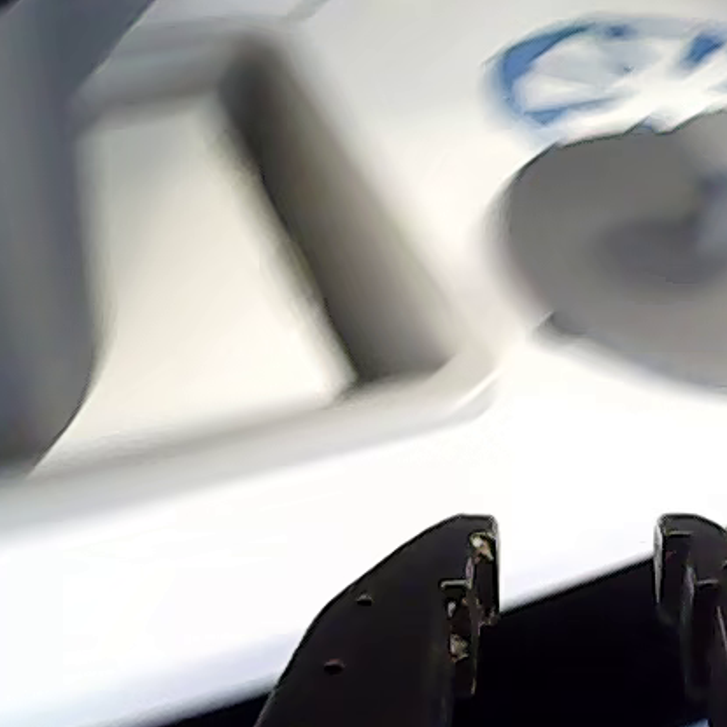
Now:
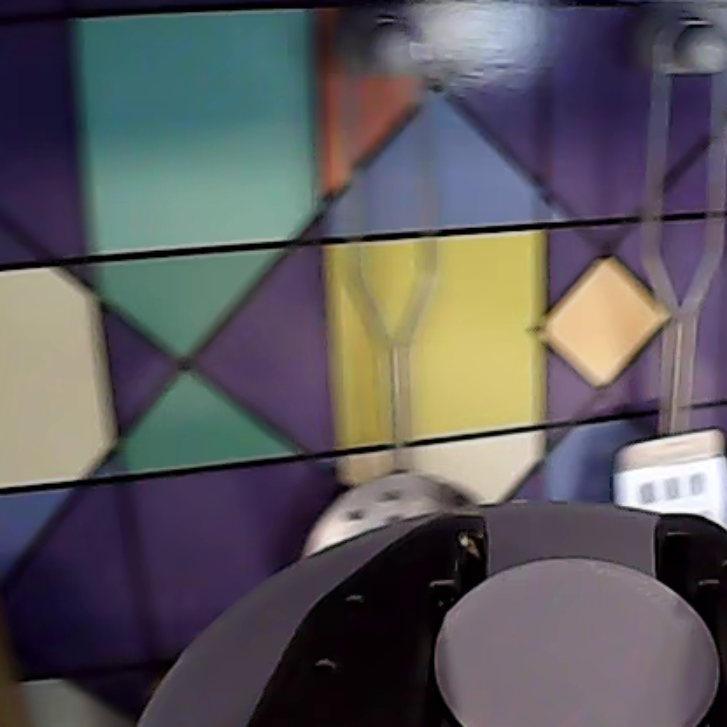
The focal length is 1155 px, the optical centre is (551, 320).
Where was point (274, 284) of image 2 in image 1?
out of view
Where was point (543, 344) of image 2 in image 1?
out of view
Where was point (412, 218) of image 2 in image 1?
out of view
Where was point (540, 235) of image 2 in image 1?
out of view
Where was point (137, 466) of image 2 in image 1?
out of view
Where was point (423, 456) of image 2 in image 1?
out of view
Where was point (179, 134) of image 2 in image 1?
out of view
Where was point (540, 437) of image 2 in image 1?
out of view
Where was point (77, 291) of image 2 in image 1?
out of view
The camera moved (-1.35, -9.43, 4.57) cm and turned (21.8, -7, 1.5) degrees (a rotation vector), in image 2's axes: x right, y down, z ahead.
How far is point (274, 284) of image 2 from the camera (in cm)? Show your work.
Same point in image 1: out of view, so can't triangulate
Depth ≈ 30.8 cm
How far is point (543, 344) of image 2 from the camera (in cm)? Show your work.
Same point in image 1: out of view, so can't triangulate
Depth ≈ 33.9 cm
